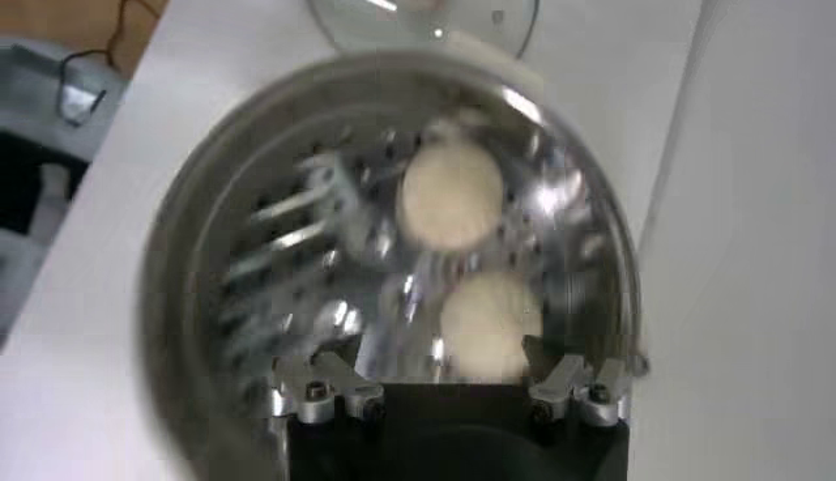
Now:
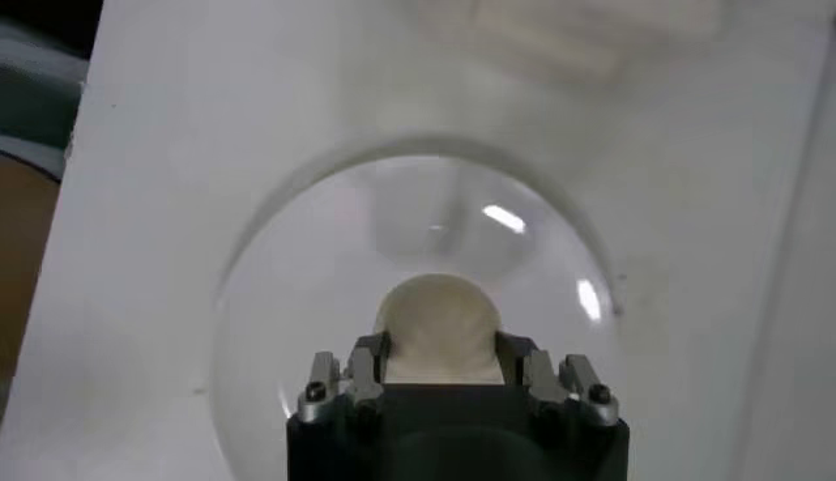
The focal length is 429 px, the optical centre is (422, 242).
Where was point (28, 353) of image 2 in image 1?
out of view
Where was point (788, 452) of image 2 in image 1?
out of view
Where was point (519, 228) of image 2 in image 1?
out of view
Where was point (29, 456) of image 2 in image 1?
out of view
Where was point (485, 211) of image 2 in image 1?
out of view
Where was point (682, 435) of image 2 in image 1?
out of view
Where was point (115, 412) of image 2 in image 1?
out of view
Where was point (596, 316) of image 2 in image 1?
out of view
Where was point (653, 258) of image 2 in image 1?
out of view
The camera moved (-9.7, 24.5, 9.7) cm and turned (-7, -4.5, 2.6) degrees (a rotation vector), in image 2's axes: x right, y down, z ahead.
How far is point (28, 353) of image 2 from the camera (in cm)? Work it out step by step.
In image 1: out of view, so can't triangulate
Depth by eye ≈ 32.1 cm
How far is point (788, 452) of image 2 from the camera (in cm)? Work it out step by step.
In image 1: out of view, so can't triangulate
Depth by eye ≈ 43.6 cm
